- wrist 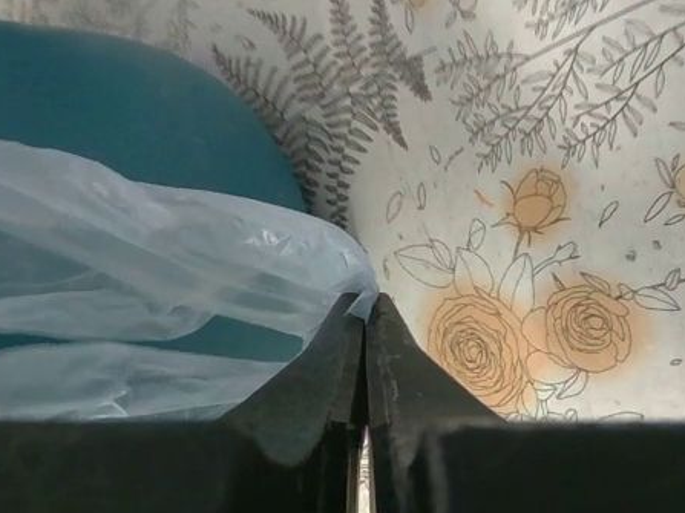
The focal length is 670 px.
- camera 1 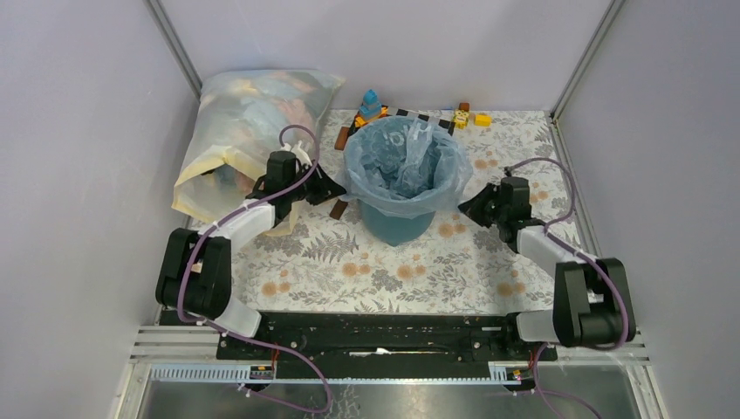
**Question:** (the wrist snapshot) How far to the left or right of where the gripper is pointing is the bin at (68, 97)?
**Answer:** left 3.4 inches

